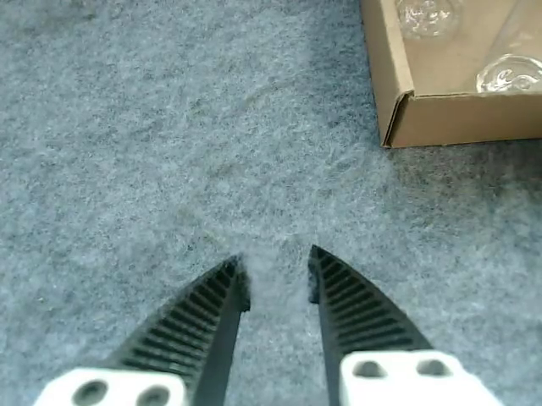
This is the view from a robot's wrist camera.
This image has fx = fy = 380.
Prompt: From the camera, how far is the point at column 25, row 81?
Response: approximately 8.5 inches

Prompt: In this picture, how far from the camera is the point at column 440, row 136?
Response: approximately 6.6 inches

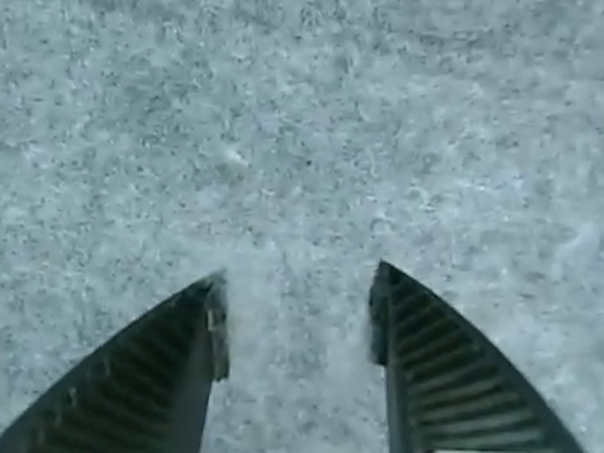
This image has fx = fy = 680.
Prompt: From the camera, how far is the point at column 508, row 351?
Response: approximately 6.2 inches

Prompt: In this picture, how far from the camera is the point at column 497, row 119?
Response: approximately 5.7 inches

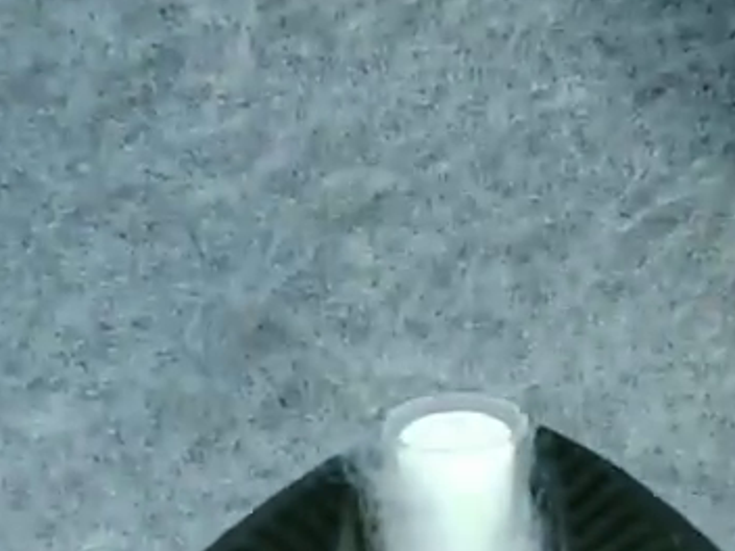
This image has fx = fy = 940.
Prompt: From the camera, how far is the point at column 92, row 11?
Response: approximately 7.3 inches

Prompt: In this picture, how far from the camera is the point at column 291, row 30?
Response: approximately 7.1 inches

